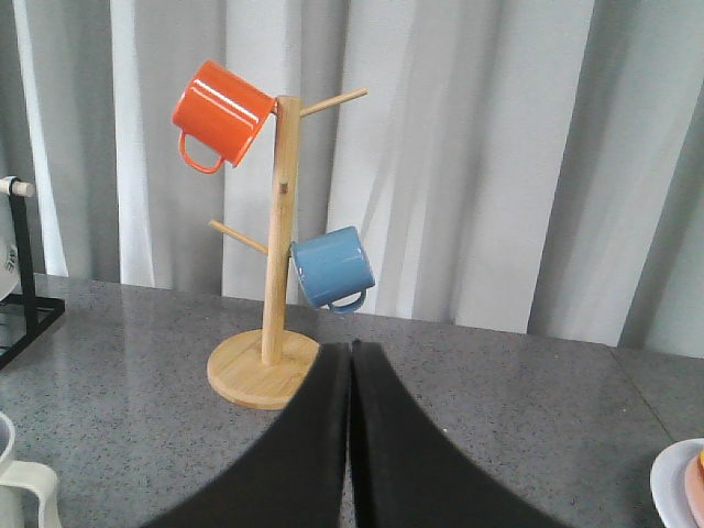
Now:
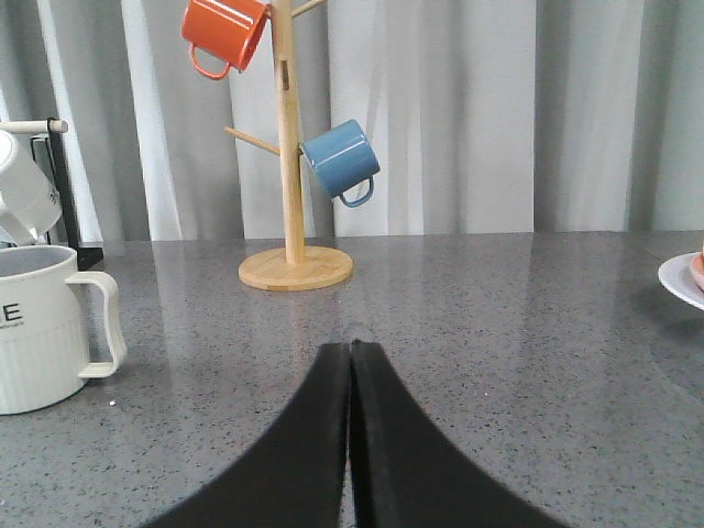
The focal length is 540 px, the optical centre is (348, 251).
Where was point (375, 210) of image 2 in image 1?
hidden
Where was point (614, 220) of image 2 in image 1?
[611, 332]
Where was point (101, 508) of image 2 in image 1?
out of view
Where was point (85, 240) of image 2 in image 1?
[48, 272]
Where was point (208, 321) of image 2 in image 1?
[164, 455]
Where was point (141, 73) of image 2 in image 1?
[126, 113]
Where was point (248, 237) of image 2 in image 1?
[225, 294]
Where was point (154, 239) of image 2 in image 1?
[124, 281]
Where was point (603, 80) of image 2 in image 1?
[628, 200]
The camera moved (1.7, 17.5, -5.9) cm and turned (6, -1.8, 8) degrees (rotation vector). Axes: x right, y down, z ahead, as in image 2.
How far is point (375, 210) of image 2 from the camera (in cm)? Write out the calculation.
Same point in image 1: hidden, so can't triangulate
Estimated depth ≈ 76.4 cm
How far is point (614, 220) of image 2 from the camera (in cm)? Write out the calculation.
Same point in image 1: (611, 332)
Lens distortion: small
Corrected for the turn = (611, 332) rotated by (-6, 1.8, -8) degrees = (650, 352)
Parallax in y = 352 − 220 = 132 px
Pixels from centre = 352 − 251 = 101 px
Depth = (focal length × move down − pixels from centre × move ahead) ÷ parallax = (540 × 17.5 − 101 × (-5.9)) ÷ 132 = (9450 − (-595.9)) ÷ 132 = 10045.9 ÷ 132 = 76.1 cm
